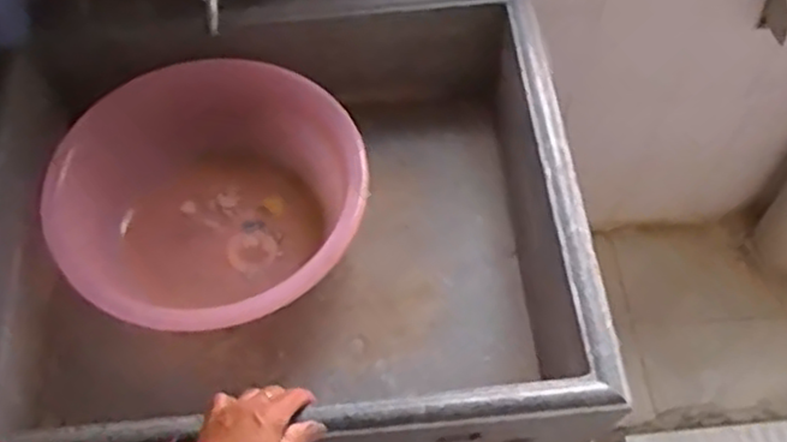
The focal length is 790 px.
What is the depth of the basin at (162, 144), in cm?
96.1
